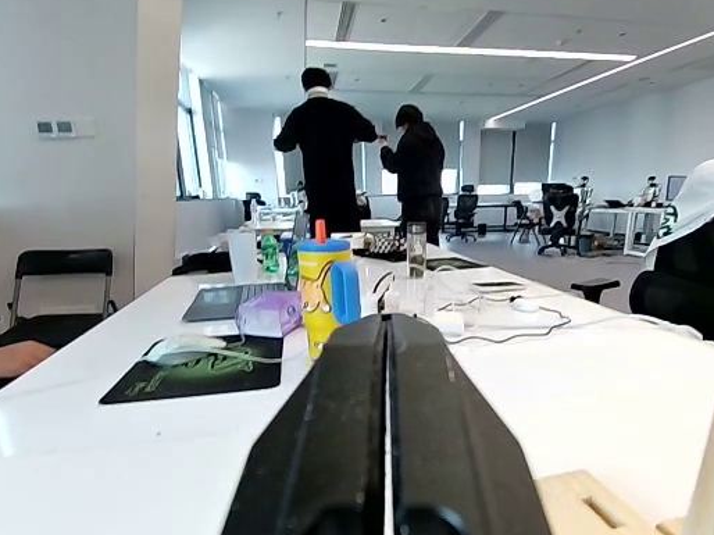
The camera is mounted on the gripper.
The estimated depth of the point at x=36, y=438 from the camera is 50.9cm.
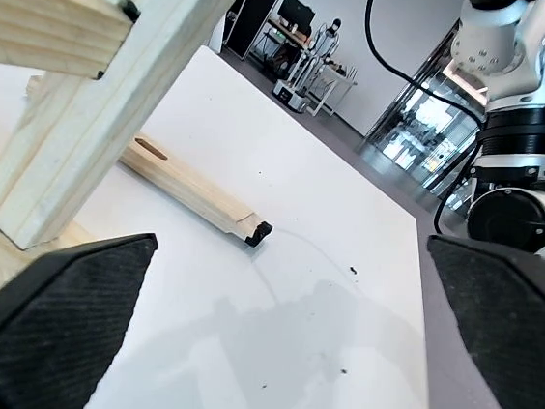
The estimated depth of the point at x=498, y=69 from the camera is 25.6cm.
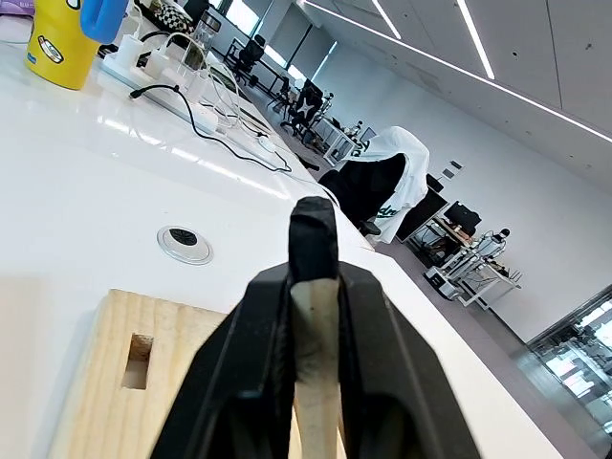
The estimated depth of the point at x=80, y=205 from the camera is 26.5cm.
